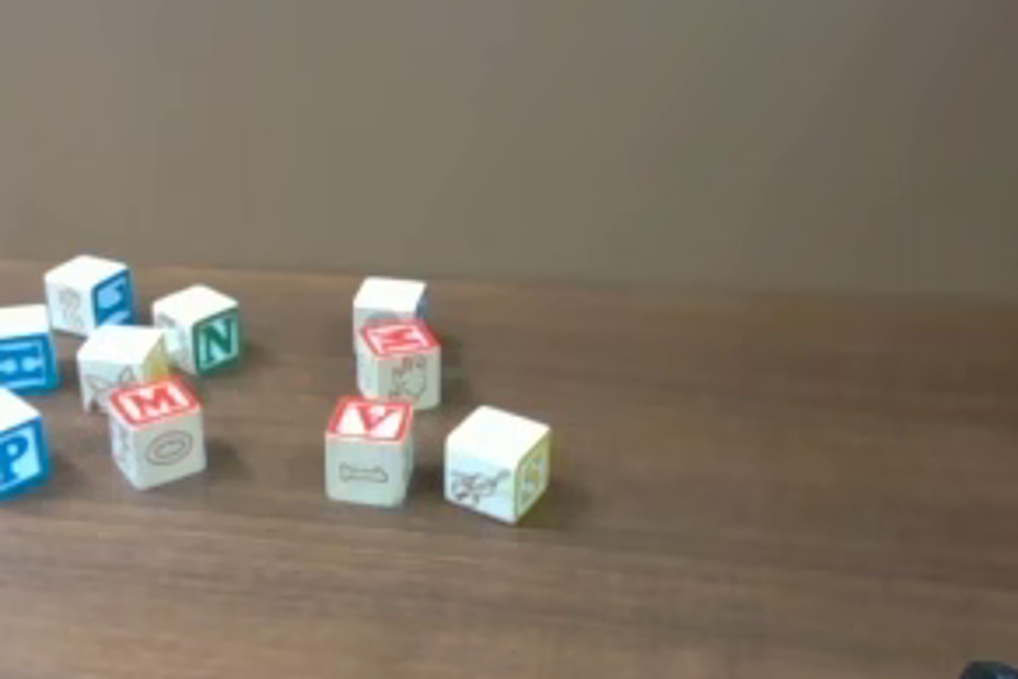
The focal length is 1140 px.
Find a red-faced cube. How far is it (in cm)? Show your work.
Location: (152, 411)
Endpoints: (152, 387), (162, 481)
Size in pixels = sqrt((162 - 152)^2 + (481 - 387)^2) = 95 px
Real size ≈ 3.8 cm
Distance = focal length * real size / size in pixels = 1140 * 3.8 / 95 = 45.6 cm
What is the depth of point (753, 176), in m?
0.593
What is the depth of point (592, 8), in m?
0.564
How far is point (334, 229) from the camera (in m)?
0.635
